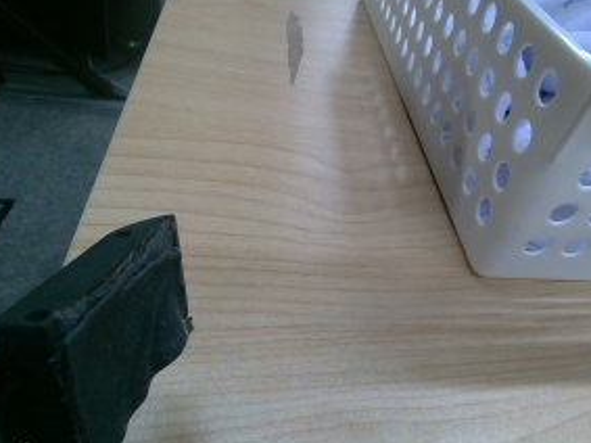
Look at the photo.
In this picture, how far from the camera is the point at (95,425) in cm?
The point at (95,425) sits about 6.6 centimetres away.
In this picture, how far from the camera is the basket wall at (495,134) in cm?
The basket wall at (495,134) sits about 14.0 centimetres away.
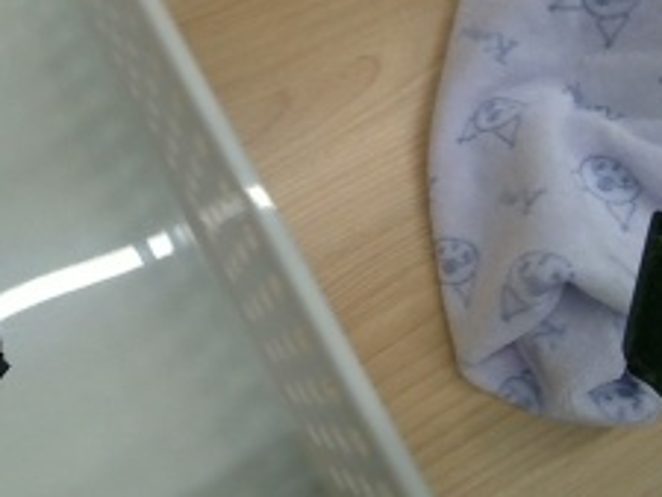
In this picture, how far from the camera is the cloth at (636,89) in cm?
The cloth at (636,89) sits about 23.2 centimetres away.
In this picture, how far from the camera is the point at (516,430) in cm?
The point at (516,430) sits about 24.7 centimetres away.
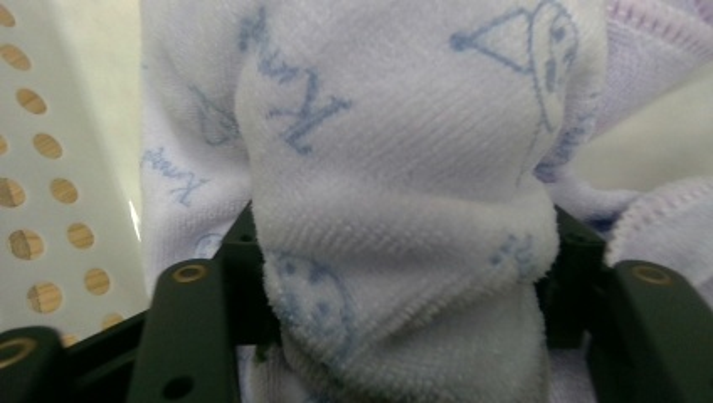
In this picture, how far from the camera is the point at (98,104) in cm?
The point at (98,104) sits about 13.3 centimetres away.
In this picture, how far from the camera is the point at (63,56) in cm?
The point at (63,56) sits about 13.0 centimetres away.
